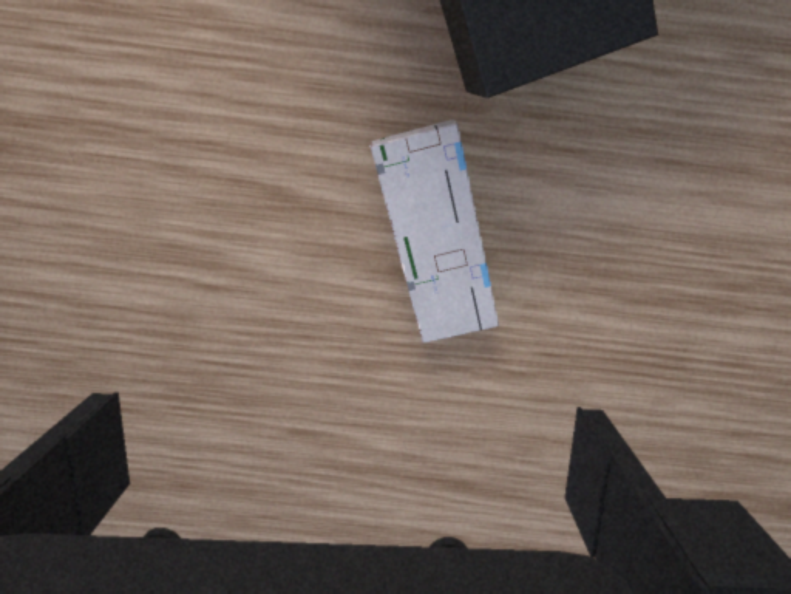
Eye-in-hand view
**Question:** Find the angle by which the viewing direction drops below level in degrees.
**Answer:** Approximately 68°.

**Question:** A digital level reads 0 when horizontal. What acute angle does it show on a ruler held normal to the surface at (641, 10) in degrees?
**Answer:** Approximately 90°.

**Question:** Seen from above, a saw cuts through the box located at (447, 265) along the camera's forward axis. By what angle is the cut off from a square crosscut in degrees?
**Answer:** Approximately 76°.

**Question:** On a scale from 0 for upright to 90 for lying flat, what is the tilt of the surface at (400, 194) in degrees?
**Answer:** Approximately 90°.

